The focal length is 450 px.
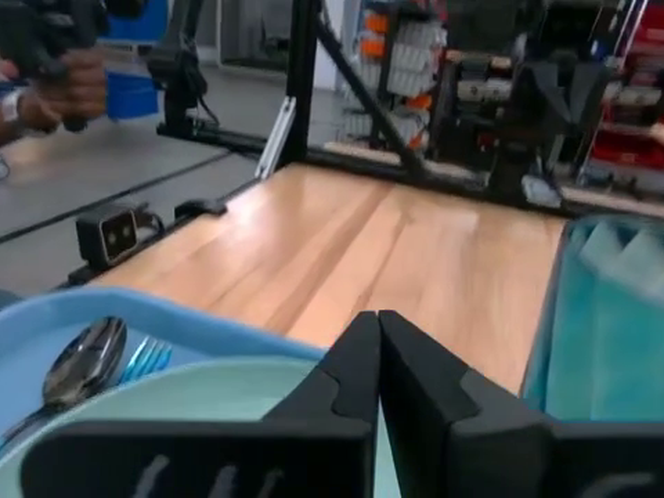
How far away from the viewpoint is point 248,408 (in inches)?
10.28

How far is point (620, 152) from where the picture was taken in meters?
3.234

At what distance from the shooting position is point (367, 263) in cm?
47.6

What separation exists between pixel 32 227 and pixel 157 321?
6.329 ft

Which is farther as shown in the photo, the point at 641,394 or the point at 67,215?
the point at 67,215

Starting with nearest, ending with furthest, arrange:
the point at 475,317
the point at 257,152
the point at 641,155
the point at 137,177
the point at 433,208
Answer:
the point at 475,317 → the point at 433,208 → the point at 257,152 → the point at 137,177 → the point at 641,155

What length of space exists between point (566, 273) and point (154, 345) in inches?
10.27

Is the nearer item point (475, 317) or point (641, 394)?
point (641, 394)

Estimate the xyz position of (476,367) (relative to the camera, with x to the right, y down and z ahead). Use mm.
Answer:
(112, 92, 346)

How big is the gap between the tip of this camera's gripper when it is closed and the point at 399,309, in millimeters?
302

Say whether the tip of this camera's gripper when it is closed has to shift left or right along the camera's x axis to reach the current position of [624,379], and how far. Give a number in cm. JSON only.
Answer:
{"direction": "right", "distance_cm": 8.6}

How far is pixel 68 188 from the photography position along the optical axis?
2.268m

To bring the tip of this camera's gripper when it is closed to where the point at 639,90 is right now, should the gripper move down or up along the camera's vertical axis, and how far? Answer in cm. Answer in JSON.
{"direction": "up", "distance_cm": 15.4}

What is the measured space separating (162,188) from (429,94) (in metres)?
1.569

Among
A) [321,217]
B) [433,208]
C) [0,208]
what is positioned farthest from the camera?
[0,208]

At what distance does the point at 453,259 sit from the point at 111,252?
0.357 meters

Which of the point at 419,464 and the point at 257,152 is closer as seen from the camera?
the point at 419,464

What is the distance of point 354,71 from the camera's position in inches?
26.51

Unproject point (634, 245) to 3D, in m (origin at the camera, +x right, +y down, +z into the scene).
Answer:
(0.138, -0.002, 0.202)

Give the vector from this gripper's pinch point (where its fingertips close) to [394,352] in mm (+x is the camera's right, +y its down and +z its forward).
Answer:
(1, 0, -27)

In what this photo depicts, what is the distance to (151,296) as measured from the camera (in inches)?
13.41

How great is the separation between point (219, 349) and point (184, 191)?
7.400 ft

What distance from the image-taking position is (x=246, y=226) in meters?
0.519

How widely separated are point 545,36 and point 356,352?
435 mm

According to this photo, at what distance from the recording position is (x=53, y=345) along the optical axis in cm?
30.6

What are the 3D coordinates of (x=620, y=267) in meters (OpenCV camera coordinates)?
(0.131, 0.009, 0.202)

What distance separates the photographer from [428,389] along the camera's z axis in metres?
0.066
